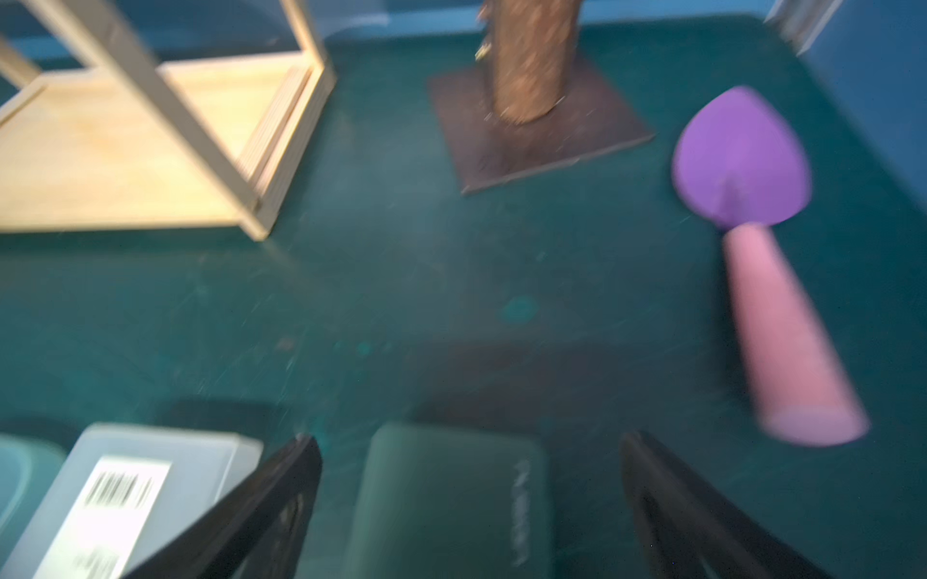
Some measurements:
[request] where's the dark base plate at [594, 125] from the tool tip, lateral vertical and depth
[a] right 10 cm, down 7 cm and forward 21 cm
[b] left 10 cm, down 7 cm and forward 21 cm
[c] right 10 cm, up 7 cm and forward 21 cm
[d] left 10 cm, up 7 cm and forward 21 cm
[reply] c
